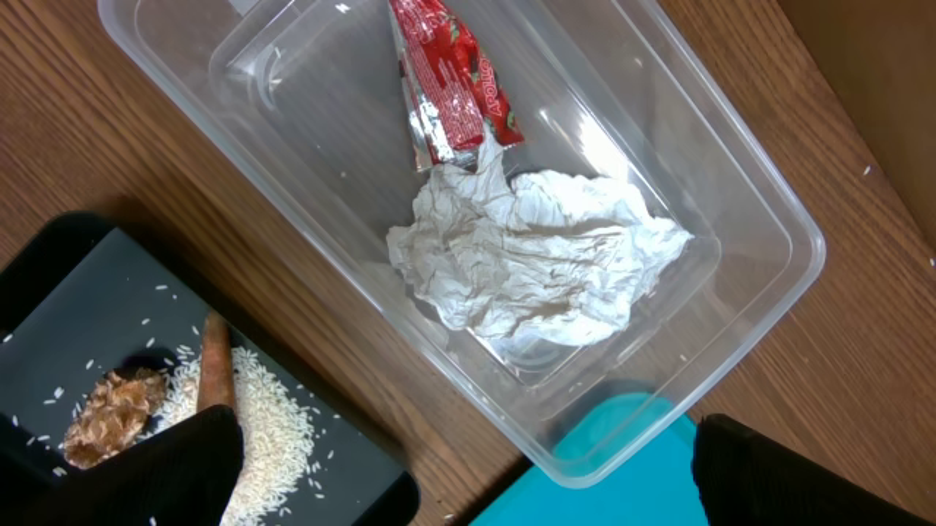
**Tell the distance of the fingers tips to the black tray seen at (79, 294).**
The black tray seen at (79, 294) sits 31.2 centimeters from the gripper's fingertips.

**Please report the distance between the fingertips and the red wrapper seen at (457, 100).**
The red wrapper seen at (457, 100) is located 21.7 centimeters from the end effector's fingertips.

